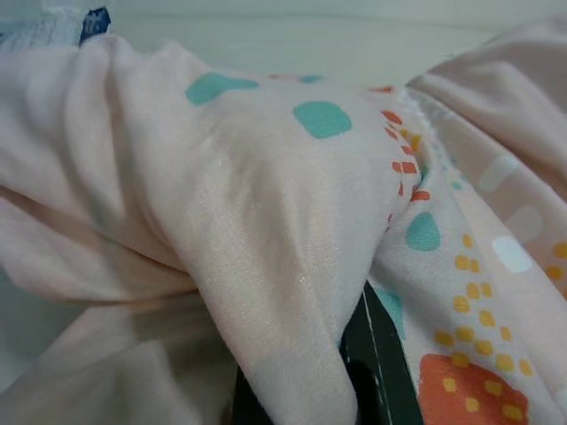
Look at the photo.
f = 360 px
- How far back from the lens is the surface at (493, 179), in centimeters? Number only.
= 14.6
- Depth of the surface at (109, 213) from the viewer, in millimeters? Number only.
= 92
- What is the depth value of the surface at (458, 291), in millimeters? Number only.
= 96
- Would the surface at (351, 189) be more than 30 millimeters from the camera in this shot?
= yes
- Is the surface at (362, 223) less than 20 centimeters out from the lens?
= yes
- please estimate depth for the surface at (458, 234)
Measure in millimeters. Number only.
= 108
